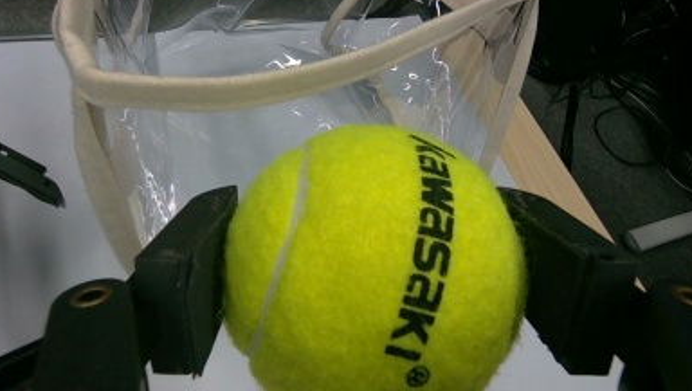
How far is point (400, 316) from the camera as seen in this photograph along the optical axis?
0.216 feet

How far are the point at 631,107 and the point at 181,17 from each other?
177.1cm

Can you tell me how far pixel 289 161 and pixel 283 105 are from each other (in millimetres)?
306

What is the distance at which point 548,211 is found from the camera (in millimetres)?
88

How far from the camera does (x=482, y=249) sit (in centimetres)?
7.0

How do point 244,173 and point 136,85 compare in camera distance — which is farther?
point 244,173

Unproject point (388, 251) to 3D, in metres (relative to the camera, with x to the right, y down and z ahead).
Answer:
(0.007, 0.009, 0.066)

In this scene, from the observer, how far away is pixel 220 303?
0.270ft

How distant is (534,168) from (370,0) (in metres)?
0.253

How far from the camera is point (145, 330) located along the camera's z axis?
0.224 feet

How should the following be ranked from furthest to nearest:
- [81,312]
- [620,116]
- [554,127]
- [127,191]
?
[620,116]
[554,127]
[127,191]
[81,312]

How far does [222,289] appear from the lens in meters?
0.082

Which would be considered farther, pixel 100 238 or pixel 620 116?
pixel 620 116

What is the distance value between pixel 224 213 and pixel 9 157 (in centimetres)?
18.3

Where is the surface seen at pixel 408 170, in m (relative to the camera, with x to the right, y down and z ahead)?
(0.012, -0.005, 0.074)

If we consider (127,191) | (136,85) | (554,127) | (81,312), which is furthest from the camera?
(554,127)

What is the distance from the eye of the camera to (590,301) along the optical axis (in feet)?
0.233

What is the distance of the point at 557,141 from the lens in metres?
1.407

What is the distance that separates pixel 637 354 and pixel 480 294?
2.8cm

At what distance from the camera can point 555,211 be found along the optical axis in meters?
0.088

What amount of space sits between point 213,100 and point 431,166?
6.0 cm

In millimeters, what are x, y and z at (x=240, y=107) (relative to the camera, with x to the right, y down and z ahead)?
(-29, -24, 105)

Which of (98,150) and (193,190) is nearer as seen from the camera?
(98,150)
